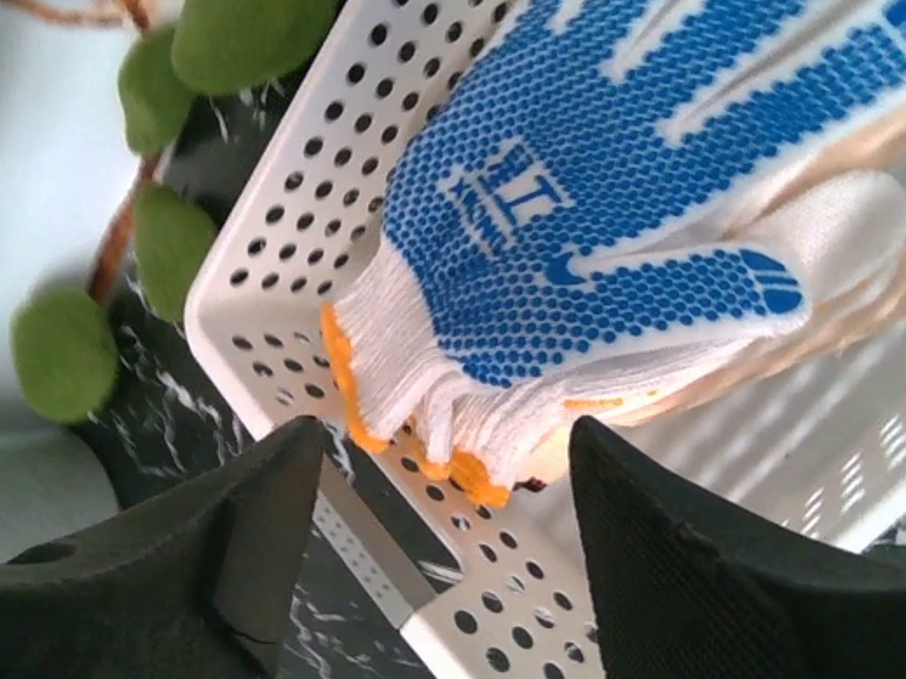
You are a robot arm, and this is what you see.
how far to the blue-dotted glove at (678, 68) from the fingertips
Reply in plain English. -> The separation between the fingertips and the blue-dotted glove at (678, 68) measures 12.8 cm.
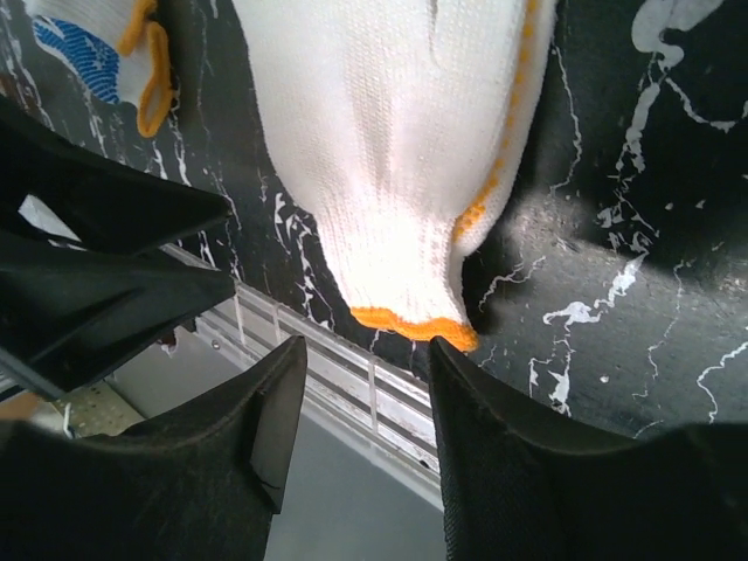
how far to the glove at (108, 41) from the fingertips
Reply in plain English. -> The separation between the fingertips and the glove at (108, 41) measures 26.6 cm.
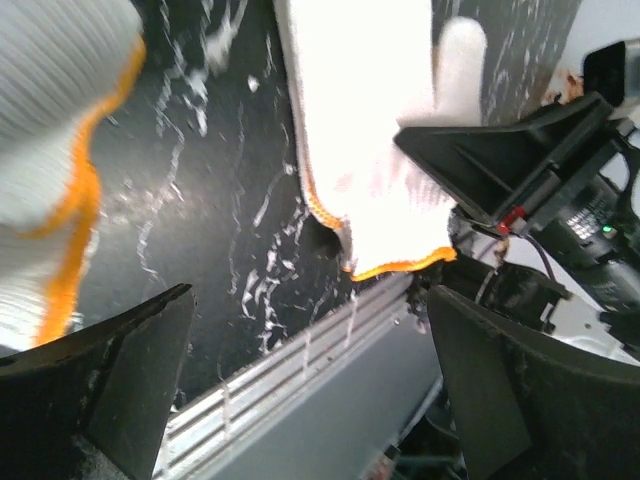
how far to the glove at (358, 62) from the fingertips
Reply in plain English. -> The separation between the fingertips and the glove at (358, 62) measures 14.3 cm.
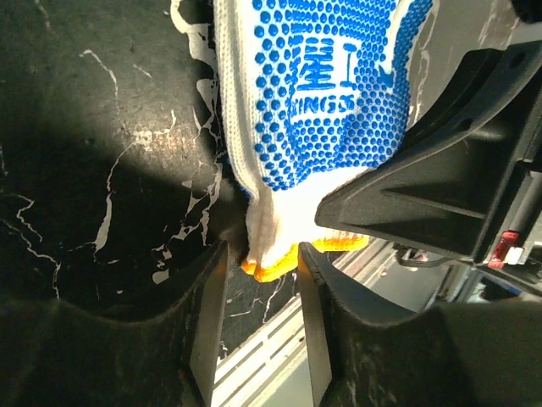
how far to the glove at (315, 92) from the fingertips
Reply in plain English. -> The separation between the fingertips and the glove at (315, 92) measures 6.9 cm.
